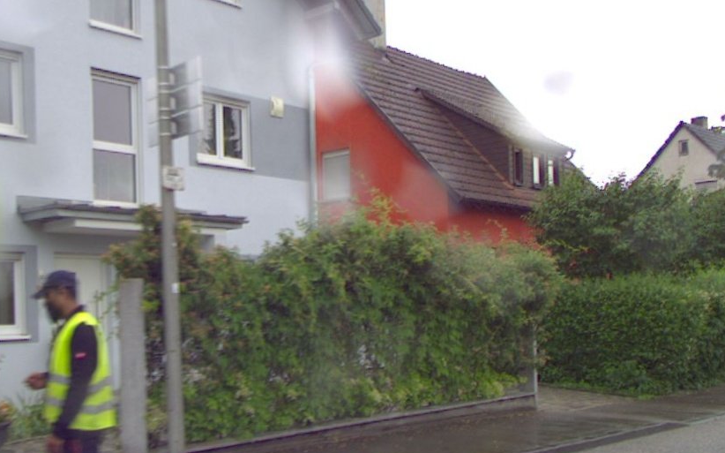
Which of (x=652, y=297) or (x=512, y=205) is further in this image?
(x=512, y=205)

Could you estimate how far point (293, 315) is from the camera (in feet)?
30.6

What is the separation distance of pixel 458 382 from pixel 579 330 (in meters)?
7.62

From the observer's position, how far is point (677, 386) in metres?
17.3

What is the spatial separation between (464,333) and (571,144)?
16043 millimetres

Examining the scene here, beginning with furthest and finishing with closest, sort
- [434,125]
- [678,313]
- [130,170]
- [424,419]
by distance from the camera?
[434,125] → [678,313] → [130,170] → [424,419]

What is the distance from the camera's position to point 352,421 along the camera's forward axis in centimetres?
992

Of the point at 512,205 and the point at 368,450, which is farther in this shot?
the point at 512,205

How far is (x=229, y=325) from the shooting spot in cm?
842

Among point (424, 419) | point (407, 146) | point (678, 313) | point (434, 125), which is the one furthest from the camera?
point (434, 125)

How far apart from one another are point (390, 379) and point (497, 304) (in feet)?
7.57

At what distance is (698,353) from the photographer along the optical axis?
1723cm

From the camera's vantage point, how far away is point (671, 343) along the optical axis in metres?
17.2

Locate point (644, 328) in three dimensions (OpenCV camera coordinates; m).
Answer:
(5.04, 1.83, 17.29)

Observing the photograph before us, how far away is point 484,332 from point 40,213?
6397 mm

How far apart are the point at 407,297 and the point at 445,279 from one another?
0.86 m

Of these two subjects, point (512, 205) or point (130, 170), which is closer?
point (130, 170)

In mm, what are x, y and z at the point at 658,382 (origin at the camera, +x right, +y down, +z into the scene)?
(5232, 2755, 17058)

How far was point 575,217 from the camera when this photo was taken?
64.3ft

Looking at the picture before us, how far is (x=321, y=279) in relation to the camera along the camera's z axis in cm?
961

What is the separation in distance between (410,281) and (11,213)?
18.8 ft

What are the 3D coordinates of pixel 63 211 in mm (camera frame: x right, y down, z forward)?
(-4083, -231, 11628)

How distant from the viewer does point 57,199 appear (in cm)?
1269
